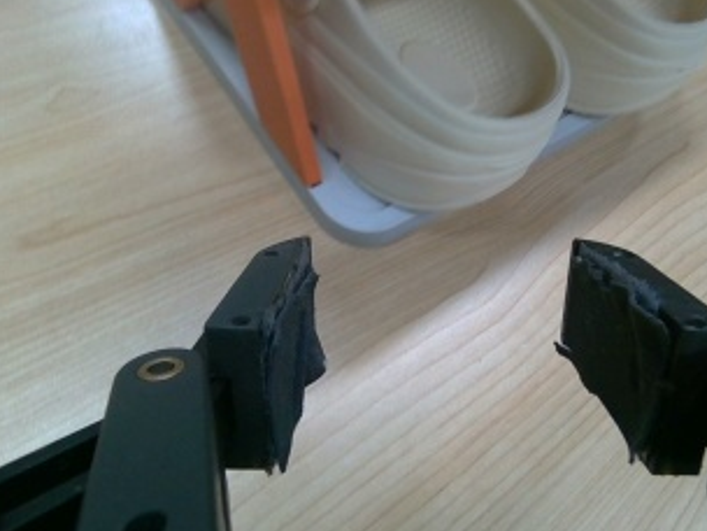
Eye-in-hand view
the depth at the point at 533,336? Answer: 0.199 m.
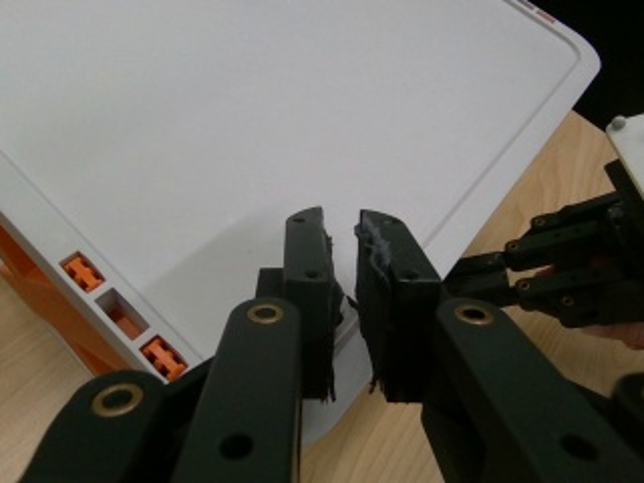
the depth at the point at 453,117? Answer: 0.161 m.
